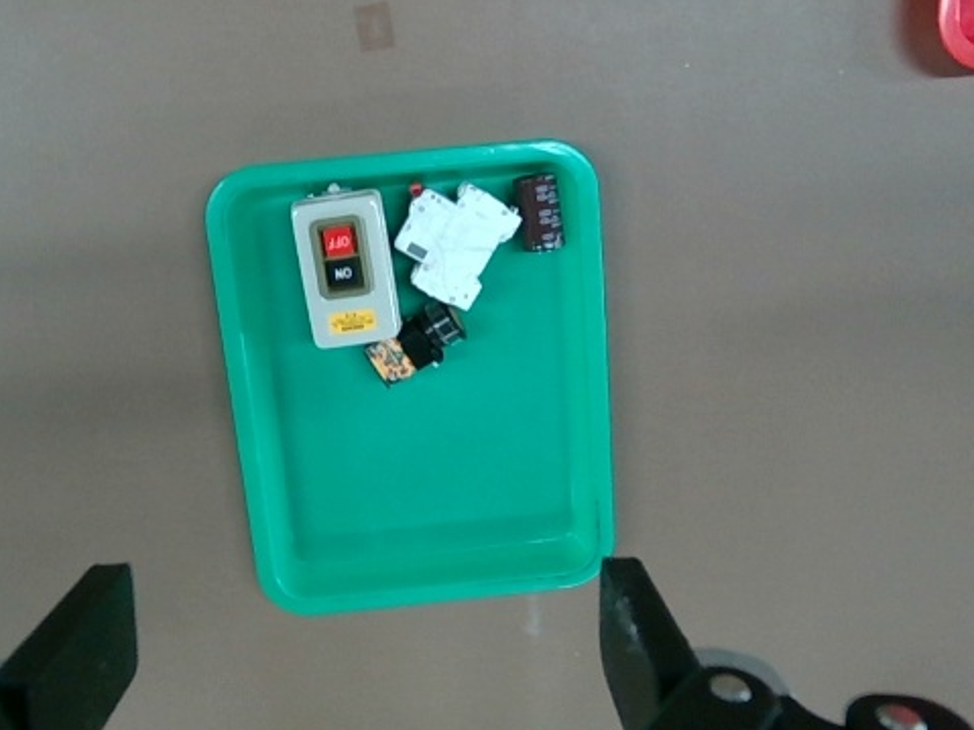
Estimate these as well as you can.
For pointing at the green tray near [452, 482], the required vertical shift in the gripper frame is down.
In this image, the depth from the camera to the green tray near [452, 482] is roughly 0.595 meters.
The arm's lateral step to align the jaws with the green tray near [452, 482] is 0.033 meters to the right.
